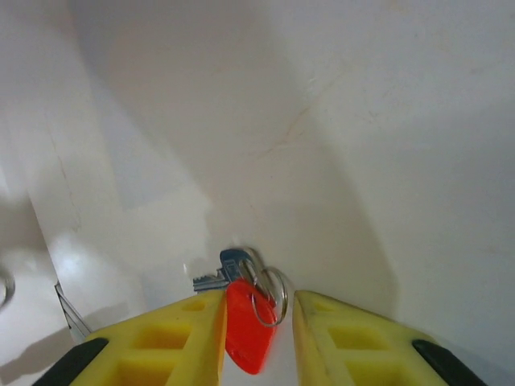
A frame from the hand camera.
1. Are my fingertips within 35 mm of the red key located at (244, 330)? Write 1 for yes and 0 for no.
1
